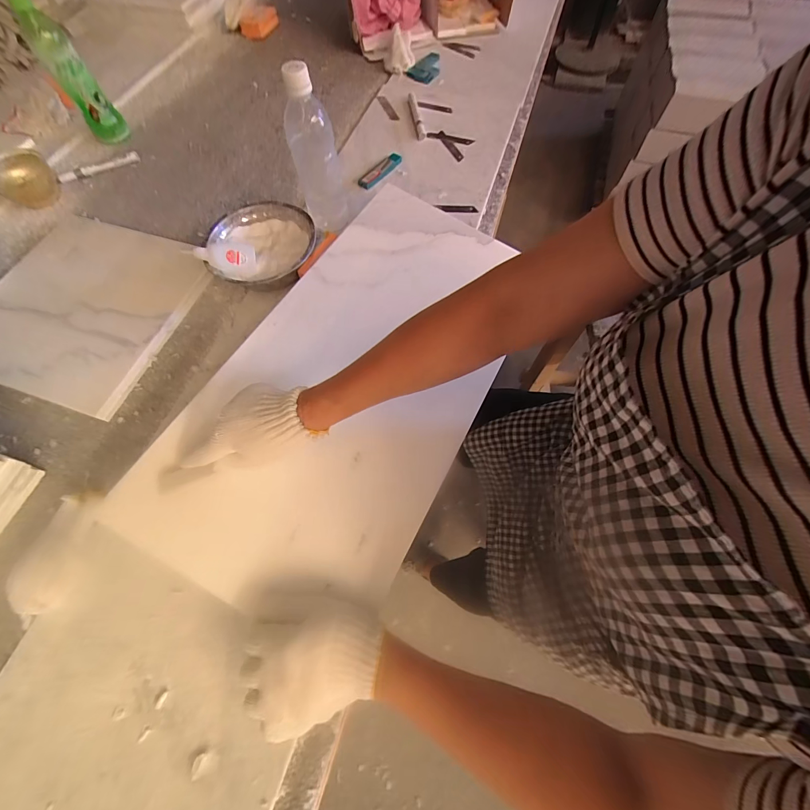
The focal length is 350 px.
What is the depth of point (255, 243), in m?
0.511
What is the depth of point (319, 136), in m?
0.477
